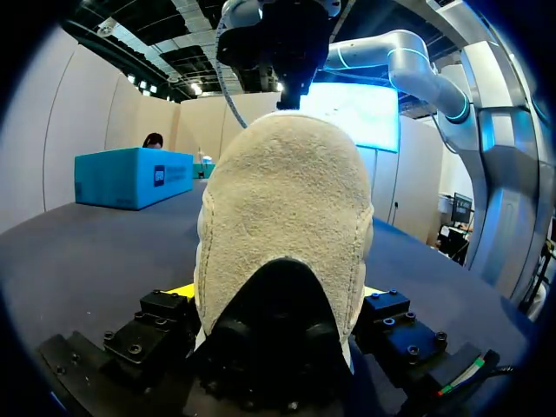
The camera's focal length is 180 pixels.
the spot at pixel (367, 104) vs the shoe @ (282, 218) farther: the spot at pixel (367, 104)
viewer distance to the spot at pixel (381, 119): 1.29 metres
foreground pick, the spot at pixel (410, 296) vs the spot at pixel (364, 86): the spot at pixel (410, 296)
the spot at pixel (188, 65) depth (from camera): 3.08 metres
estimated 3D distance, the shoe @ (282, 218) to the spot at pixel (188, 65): 5.23 metres
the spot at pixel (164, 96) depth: 3.55 metres
